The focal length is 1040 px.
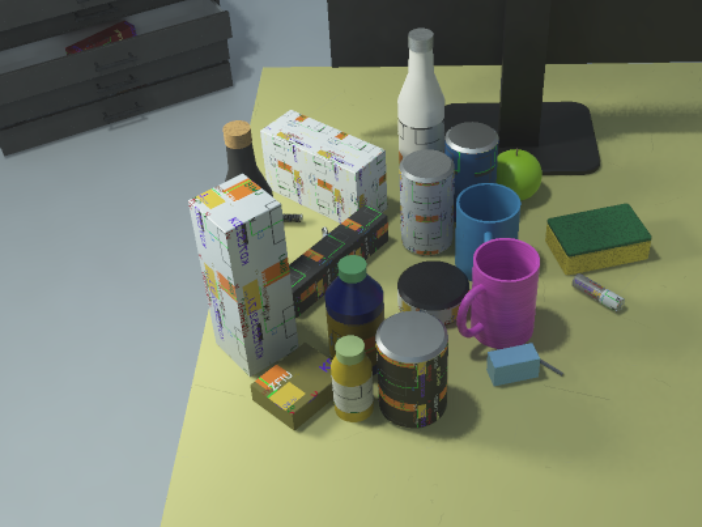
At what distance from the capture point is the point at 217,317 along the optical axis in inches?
45.97

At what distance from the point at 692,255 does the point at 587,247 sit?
143 mm

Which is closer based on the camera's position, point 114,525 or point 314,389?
point 314,389

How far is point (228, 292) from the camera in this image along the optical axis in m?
1.10

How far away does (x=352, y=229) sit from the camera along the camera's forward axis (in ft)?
4.24

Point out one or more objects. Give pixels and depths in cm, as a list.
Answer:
- bottle [420,100]: 130.0 cm
- mug [502,300]: 113.5 cm

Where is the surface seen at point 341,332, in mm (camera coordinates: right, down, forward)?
(-10, 74, 1120)

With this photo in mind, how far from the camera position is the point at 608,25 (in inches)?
53.39

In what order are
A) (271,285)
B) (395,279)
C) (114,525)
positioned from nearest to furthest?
1. (271,285)
2. (395,279)
3. (114,525)

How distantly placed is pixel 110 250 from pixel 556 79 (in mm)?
1253

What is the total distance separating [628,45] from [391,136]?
35.1cm

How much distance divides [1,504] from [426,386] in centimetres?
117.6

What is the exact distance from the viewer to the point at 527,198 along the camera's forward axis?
136.7 cm

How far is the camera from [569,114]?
59.55 inches

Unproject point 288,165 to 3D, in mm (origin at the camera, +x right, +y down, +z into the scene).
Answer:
(-82, -129, 1371)

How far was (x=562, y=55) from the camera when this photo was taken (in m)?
1.39

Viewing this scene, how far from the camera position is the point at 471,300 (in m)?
1.13
